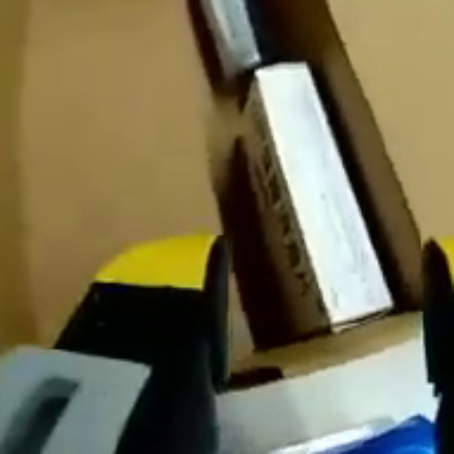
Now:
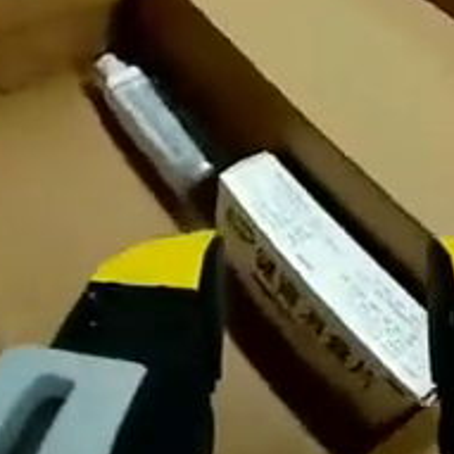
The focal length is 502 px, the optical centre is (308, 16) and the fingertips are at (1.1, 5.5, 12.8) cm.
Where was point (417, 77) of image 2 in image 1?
out of view
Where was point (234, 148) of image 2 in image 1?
[282, 49]
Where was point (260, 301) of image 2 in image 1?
[255, 188]
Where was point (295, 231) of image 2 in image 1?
[298, 139]
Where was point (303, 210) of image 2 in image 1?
[311, 123]
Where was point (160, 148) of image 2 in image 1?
[222, 28]
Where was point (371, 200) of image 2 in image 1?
[371, 141]
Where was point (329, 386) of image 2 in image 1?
[274, 279]
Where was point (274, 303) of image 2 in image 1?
[263, 194]
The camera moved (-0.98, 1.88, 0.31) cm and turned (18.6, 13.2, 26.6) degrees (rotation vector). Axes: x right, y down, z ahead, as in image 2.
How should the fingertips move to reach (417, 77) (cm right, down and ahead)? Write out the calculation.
Same point in image 1: out of view, so can't triangulate
Estimated depth ≈ 22.9 cm
Right of the camera = (x - centre x) · depth / focal length = (417 - 308) · 22.9 / 502 = 5.0 cm
Down from the camera = (y - centre y) · depth / focal length = (77 - 16) · 22.9 / 502 = 2.8 cm
From the fingertips = (right, down, depth) - fingertips = (5.0, 2.8, 22.9) - (1.1, 5.5, 12.8) = (3.9, -2.7, 10.1) cm
Between the fingers? no
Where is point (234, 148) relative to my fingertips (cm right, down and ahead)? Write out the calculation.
Same point in image 1: (282, 49)
Lens distortion: too large to triangulate
Estimated depth ≈ 23.3 cm
Right of the camera ≈ -3.6 cm
Down from the camera ≈ 6.3 cm
From the fingertips = (right, down, depth) - fingertips = (-3.6, 6.3, 23.3) - (1.1, 5.5, 12.8) = (-4.7, 0.8, 10.5) cm
Between the fingers? no
